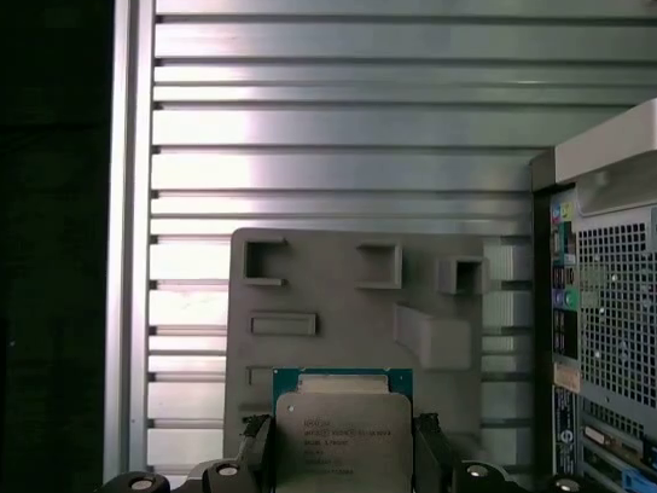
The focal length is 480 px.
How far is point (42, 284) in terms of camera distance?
122.1 centimetres

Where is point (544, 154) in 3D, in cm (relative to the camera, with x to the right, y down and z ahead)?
(17.4, -7.5, 39.0)

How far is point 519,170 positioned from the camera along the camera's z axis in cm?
42.8

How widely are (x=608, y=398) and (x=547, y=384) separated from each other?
0.241 feet

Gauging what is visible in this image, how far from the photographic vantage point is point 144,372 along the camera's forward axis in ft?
1.34

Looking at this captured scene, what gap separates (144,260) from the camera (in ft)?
1.36

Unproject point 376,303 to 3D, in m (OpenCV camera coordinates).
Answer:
(0.040, 0.049, 0.411)

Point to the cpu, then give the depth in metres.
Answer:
(339, 464), 0.148 metres

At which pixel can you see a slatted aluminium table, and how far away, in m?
(353,96), 0.427 m

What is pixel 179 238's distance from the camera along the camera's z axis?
1.374 feet

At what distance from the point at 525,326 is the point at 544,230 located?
86mm

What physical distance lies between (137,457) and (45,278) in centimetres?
100.5

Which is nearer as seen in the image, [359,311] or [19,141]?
[359,311]

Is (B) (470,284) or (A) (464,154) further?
(A) (464,154)

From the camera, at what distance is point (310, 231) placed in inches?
16.31

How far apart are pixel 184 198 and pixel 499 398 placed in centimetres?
32.6

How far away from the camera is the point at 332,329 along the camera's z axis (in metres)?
0.41

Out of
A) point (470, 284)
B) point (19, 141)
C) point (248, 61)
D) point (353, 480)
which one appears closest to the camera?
point (353, 480)

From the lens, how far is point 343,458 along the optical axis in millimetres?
148

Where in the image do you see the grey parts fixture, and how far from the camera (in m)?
[353, 301], 0.410 m
